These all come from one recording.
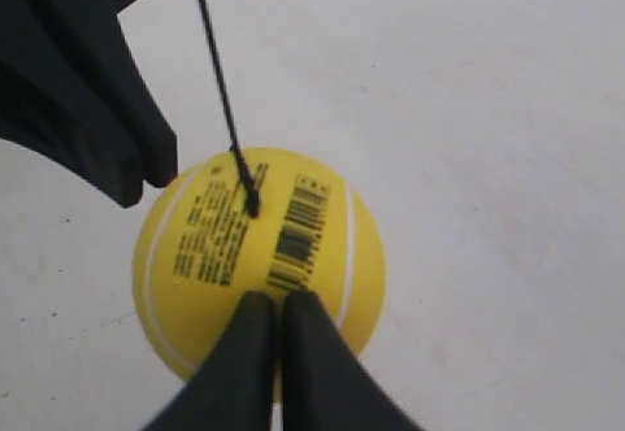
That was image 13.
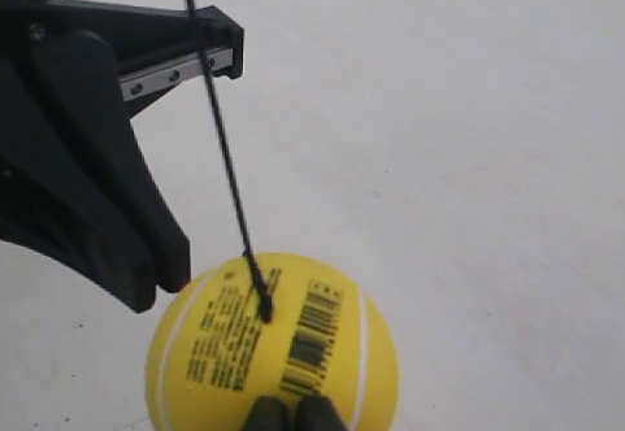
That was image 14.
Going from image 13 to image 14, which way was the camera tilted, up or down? up
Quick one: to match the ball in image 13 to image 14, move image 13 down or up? down
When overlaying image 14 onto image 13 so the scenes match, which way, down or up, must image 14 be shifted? up
